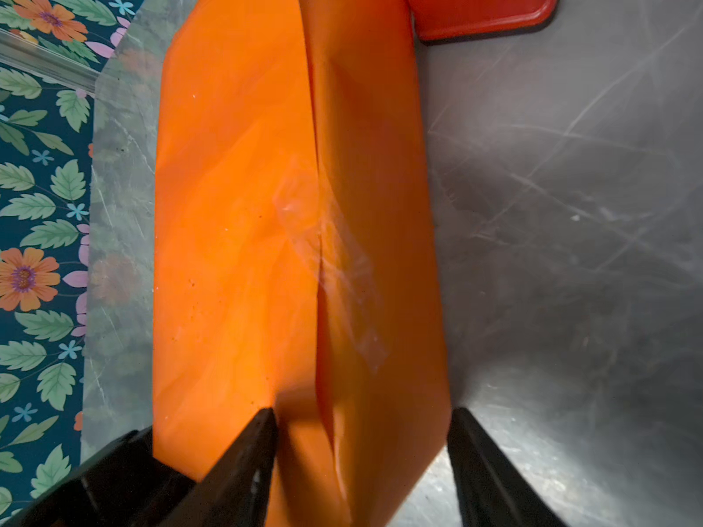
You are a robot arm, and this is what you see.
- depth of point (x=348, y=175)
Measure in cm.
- roughly 9.6 centimeters
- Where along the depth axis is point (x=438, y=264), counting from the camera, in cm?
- roughly 14.4 centimeters
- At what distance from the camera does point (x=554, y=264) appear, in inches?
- roughly 4.5 inches
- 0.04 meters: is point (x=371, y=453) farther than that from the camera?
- yes
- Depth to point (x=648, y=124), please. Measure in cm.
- roughly 9.8 centimeters
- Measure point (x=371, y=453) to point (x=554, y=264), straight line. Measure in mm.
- roughly 95 millimeters
